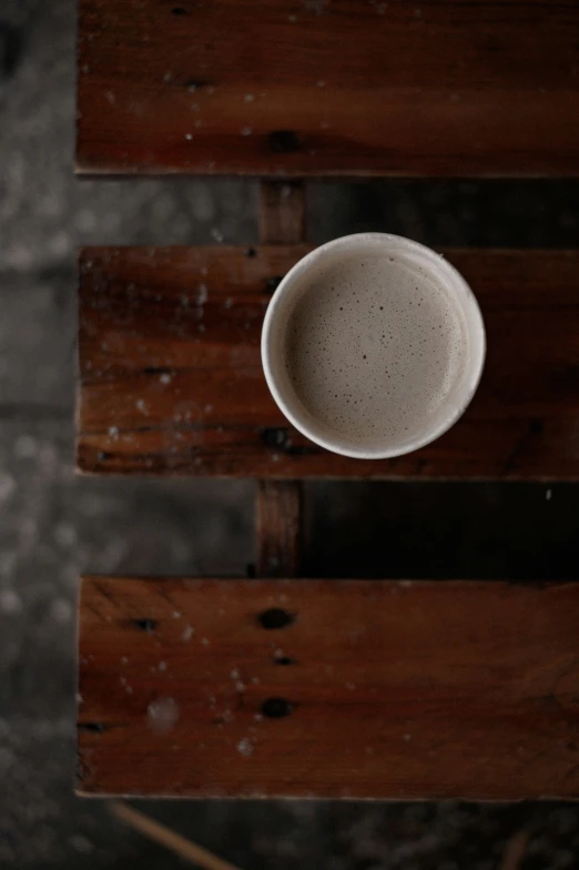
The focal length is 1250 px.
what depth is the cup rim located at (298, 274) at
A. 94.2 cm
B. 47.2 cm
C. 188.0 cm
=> B.
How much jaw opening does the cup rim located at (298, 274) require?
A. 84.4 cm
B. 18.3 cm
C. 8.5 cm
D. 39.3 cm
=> C.
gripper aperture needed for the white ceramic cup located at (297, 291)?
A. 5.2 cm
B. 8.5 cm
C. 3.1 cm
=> B.
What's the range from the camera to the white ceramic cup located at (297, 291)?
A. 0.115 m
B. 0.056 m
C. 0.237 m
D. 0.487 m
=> D.
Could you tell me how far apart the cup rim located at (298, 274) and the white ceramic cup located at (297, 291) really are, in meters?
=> 0.016 m
